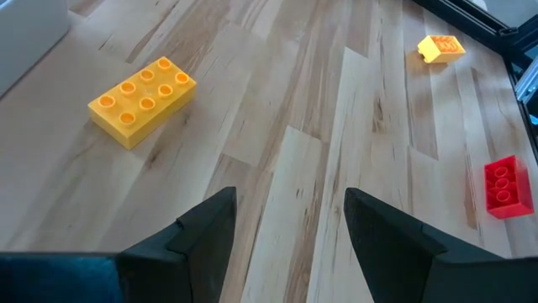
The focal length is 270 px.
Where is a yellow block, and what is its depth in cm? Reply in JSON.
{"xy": [139, 103], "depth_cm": 17.1}
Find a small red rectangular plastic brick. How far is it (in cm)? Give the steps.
Pixel: (508, 199)
Edges: (502, 158), (511, 216)
Size in pixels = √((511 - 502)² + (216 - 158)²) = 59 px
Physical size ≈ 6.5 cm
Depth = focal length · physical size / size in pixels = 270 · 6.5 / 59 = 29.7 cm
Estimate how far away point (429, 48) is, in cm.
36.3
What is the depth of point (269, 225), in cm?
19.2
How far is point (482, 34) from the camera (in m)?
0.461
